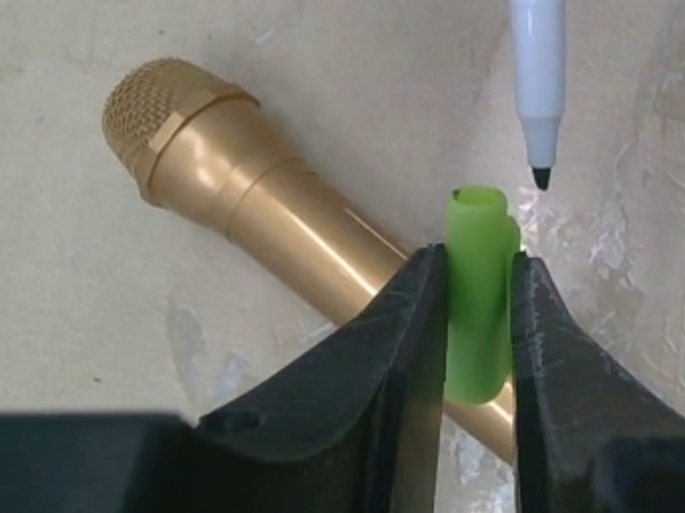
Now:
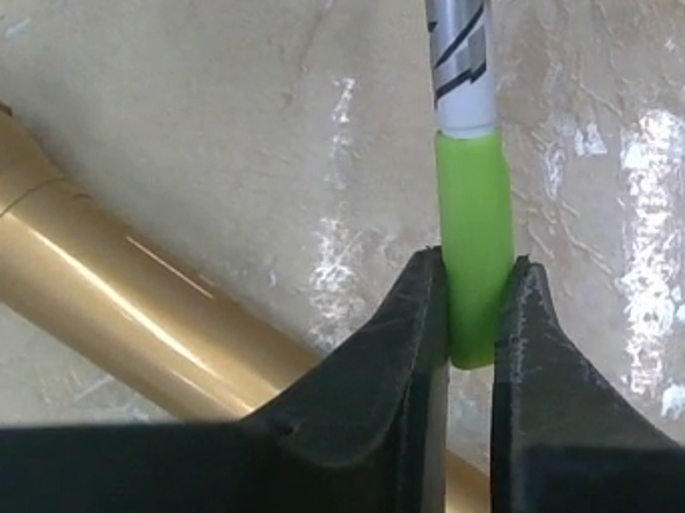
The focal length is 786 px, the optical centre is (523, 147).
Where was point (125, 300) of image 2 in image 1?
[342, 259]
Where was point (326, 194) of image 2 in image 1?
[508, 180]
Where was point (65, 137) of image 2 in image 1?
[298, 127]
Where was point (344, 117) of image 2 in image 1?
hidden
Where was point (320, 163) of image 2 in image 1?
[503, 153]
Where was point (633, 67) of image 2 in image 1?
out of view
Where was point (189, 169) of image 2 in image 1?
[394, 156]
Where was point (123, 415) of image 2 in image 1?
hidden
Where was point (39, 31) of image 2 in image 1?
[280, 39]
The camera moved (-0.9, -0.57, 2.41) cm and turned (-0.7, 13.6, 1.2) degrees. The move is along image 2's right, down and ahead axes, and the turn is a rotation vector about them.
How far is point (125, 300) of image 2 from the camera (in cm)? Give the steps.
Same point in image 1: (342, 259)
Lens distortion: small
Without the rotation = (342, 259) rotated by (0.7, -13.6, -1.2) degrees = (133, 265)
Parallax in y = 265 − 300 = -35 px
Pixels from centre = 265 − 147 = 118 px
Depth = (focal length × move down − pixels from centre × move ahead) ÷ parallax = (786 × (-0.57) − 118 × 2.41) ÷ (-35) = (-448.02 − 284.38) ÷ (-35) = -732.4 ÷ (-35) = 20.9 cm
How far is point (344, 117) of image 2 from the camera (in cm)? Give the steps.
Same point in image 1: hidden, so can't triangulate
Depth by eye ≈ 25.0 cm
